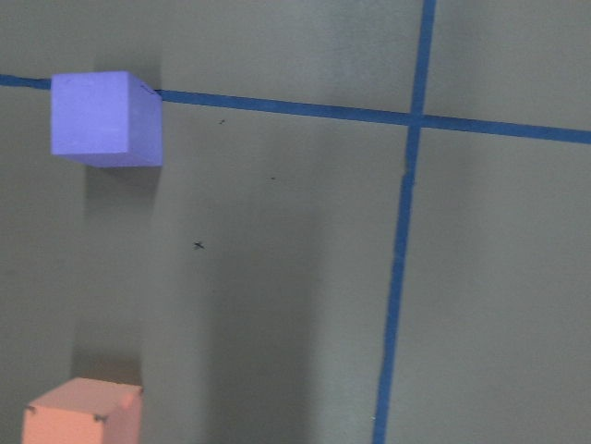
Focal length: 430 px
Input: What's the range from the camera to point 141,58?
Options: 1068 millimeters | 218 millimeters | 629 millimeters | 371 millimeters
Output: 371 millimeters
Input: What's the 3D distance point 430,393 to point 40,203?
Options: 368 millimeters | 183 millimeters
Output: 368 millimeters
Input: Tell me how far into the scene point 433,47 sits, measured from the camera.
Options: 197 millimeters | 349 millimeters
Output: 349 millimeters
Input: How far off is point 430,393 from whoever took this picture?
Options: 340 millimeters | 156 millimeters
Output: 340 millimeters
